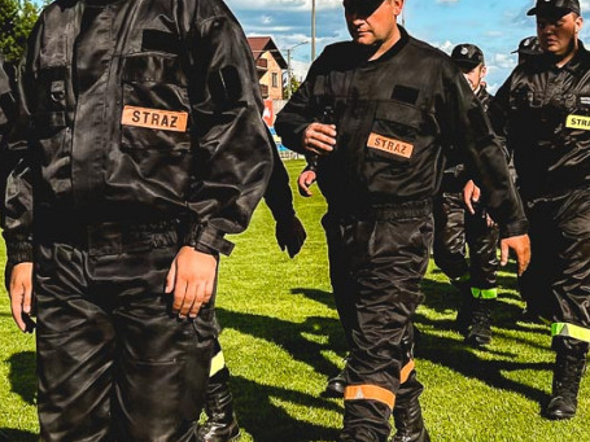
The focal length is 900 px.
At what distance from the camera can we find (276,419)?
5390mm

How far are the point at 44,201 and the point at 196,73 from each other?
0.65 m

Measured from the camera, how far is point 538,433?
16.8 feet

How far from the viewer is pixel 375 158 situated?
430cm

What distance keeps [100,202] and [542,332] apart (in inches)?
227

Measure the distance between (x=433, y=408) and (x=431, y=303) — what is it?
135 inches

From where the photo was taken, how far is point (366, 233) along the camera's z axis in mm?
4322

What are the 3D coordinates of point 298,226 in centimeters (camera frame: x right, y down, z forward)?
(2, 2, 434)

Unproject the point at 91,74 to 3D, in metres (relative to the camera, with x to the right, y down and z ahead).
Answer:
(-0.65, -0.47, 2.85)

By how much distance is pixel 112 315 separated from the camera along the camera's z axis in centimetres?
289

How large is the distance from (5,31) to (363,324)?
47.5m

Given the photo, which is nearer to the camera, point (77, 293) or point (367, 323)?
point (77, 293)

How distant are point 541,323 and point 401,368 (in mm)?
4062

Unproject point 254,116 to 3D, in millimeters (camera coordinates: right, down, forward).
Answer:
(-128, -336, 2865)

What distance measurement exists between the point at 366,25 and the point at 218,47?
167cm

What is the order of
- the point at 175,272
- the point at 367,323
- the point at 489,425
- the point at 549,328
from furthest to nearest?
the point at 549,328, the point at 489,425, the point at 367,323, the point at 175,272

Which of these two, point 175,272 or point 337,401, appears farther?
point 337,401

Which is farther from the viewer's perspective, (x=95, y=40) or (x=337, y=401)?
(x=337, y=401)

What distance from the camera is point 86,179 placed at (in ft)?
9.24

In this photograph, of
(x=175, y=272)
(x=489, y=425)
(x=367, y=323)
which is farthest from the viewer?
(x=489, y=425)

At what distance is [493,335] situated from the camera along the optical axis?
7620 mm

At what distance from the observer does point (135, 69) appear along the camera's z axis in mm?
2826

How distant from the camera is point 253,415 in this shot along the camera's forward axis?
5.45 meters
